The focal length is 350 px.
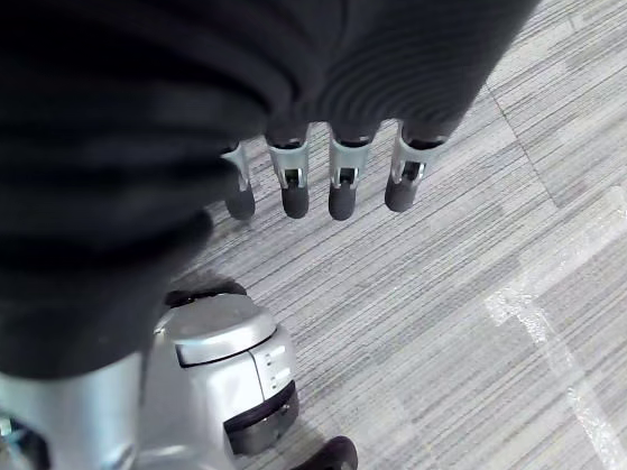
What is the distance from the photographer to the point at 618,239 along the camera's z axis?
2.223ft

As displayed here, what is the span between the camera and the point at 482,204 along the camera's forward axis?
629 millimetres

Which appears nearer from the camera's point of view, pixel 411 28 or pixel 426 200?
pixel 411 28

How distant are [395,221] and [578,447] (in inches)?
20.54

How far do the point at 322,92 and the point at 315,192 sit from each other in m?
0.49

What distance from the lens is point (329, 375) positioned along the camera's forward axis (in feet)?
1.83

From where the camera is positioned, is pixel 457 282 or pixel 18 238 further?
pixel 457 282

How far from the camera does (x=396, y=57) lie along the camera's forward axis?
0.07m

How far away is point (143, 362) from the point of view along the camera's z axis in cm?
14.5

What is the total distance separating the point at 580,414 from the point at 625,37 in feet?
2.35

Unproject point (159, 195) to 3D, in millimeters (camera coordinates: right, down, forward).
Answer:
(-28, -7, 64)

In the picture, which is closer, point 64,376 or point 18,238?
point 18,238

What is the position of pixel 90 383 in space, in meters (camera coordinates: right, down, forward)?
(-0.081, 0.054, 0.124)

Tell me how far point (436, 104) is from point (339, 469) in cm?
57.0

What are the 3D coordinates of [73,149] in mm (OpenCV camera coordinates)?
(-35, -12, 50)

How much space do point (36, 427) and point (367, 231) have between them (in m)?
0.51

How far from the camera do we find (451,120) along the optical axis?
0.348ft

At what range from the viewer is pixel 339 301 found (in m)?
0.57

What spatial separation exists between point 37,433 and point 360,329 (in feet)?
1.61

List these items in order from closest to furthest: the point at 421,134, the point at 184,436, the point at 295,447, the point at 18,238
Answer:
1. the point at 18,238
2. the point at 421,134
3. the point at 184,436
4. the point at 295,447

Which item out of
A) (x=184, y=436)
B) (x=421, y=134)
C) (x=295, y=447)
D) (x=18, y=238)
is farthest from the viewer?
(x=295, y=447)

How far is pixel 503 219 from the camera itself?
635 mm

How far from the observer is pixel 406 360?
0.59 metres
